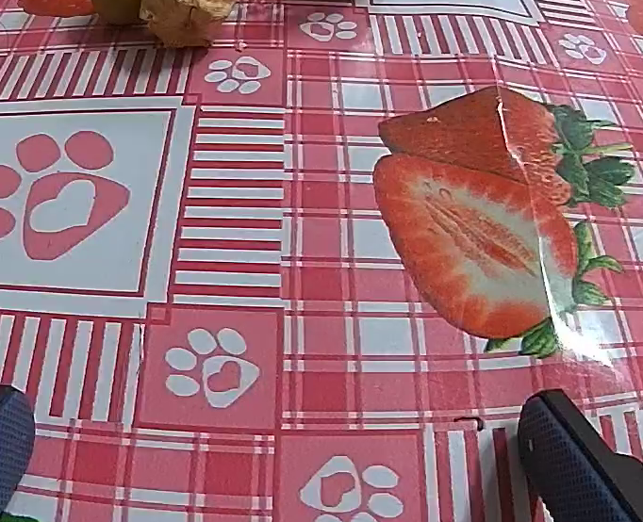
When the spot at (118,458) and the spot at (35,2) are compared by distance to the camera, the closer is the spot at (118,458).
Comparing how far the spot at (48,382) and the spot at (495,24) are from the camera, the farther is the spot at (495,24).
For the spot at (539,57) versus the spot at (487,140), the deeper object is the spot at (539,57).
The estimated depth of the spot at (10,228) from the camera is 13.5 centimeters.
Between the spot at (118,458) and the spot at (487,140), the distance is 12.9 centimeters.
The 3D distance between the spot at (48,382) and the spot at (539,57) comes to 18.4 centimeters.
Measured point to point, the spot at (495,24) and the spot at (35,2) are 17.7 centimeters apart.
